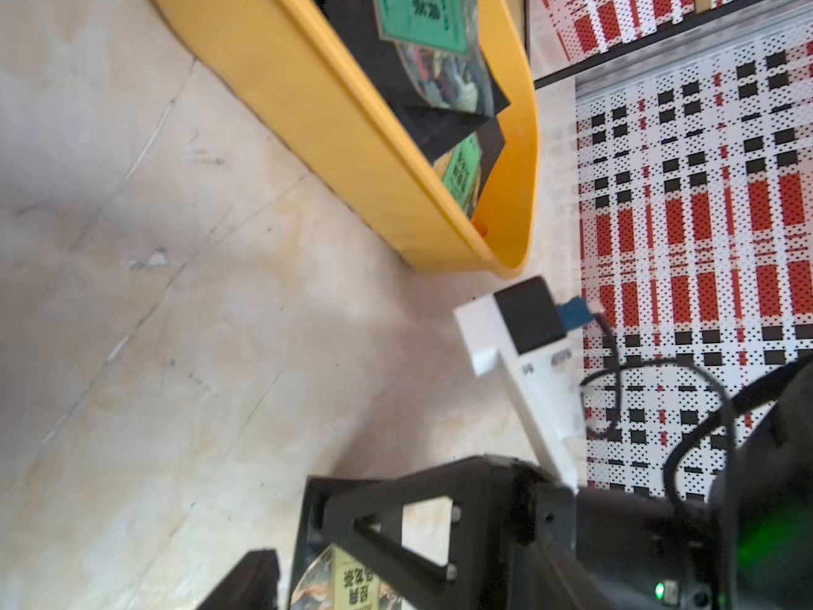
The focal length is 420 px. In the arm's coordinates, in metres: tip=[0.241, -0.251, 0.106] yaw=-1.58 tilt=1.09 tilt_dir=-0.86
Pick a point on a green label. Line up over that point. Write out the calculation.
Green label: pixel (418, 1)
Spot straight below the gripper: (178, 508)
Gap right in the image ≈ 0.050 m
Gap up in the image ≈ 0.194 m
Image right, in the arm's axes = (cos(yaw), sin(yaw)) = (cos(-1.58), sin(-1.58)) = (-0.009, -1.000)
Image up, in the arm's axes = (-sin(yaw), cos(yaw)) = (1.000, -0.009)
Move = gap right × image right + gap up × image up = 0.050 × (-0.009, -1.000) + 0.194 × (1.000, -0.009) = (0.194, -0.052) m
Goal = tip + move = (0.241, -0.251) + (0.194, -0.052) = (0.435, -0.303) m
Distance to move = √(0.194² + (-0.052)²) = 0.201 m
Lined up to begin with (within 0.02 m)? 0.201 ≥ 0.02, so no
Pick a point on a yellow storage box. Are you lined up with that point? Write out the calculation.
Yellow storage box: pixel (241, 12)
Spot straight below the gripper: (178, 508)
Gap right in the image ≈ -0.013 m, ignoring height (the point only appears right of the landing spot because of the viewpoint)
Gap up in the image ≈ 0.155 m
Image right, in the arm's axes = (cos(yaw), sin(yaw)) = (cos(-1.58), sin(-1.58)) = (-0.009, -1.000)
Image up, in the arm's axes = (-sin(yaw), cos(yaw)) = (1.000, -0.009)
Move = gap right × image right + gap up × image up = -0.013 × (-0.009, -1.000) + 0.155 × (1.000, -0.009) = (0.155, 0.012) m
Goal = tip + move = (0.241, -0.251) + (0.155, 0.012) = (0.396, -0.239) m
Distance to move = √(0.155² + 0.012²) = 0.155 m
Lined up (within 0.02 m)? 0.155 ≥ 0.02, so no
